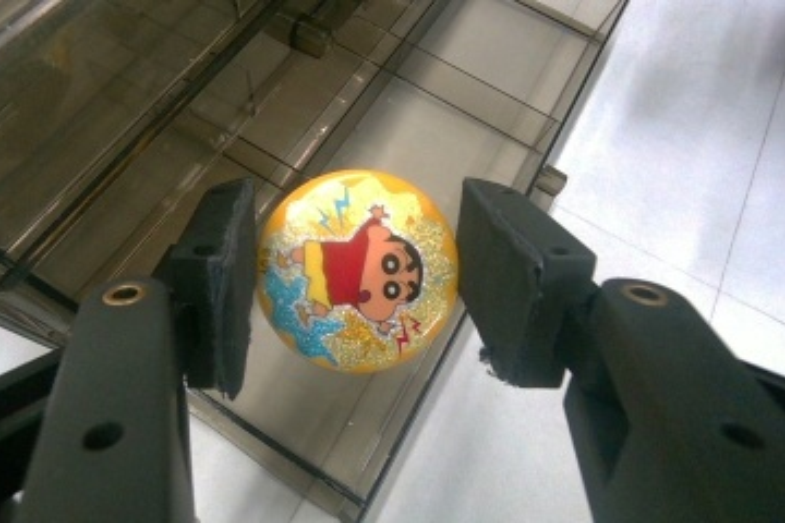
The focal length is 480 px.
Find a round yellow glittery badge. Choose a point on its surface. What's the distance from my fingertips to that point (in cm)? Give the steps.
Where the fingertips would meet: pixel (348, 241), depth ~ 10.8 cm
Round yellow glittery badge: pixel (356, 245), depth ~ 9.0 cm
Ahead = object depth - fingertip depth = 9.0 - 10.8 = -1.8 cm
Right of the fingertips ~ 0.1 cm
Down from the fingertips ~ 0.1 cm
Distance = sqrt(ahead**2 + right**2 + down**2) = sqrt((-1.8)**2 + 0.1**2 + 0.1**2) = 1.8 cm
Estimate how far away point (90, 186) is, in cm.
9.6
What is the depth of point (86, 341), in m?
0.061
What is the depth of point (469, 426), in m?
0.147
